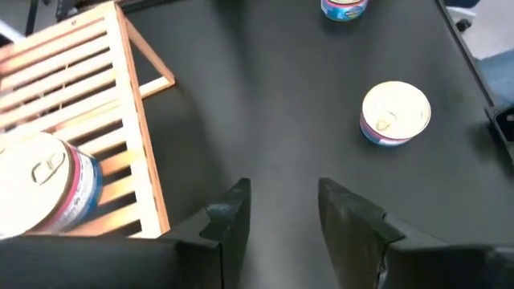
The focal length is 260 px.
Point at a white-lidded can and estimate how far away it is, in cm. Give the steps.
Location: (395, 115)
Opposite edges: (361, 113), (430, 113)
Size in the image = 430 − 361 = 69 px
True size ≈ 8.6 cm
Depth = focal length × true size ÷ size in the image = 260 × 8.6 ÷ 69 = 32.4 cm
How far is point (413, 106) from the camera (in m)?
0.343
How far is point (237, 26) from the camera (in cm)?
50.1
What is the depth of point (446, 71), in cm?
39.9
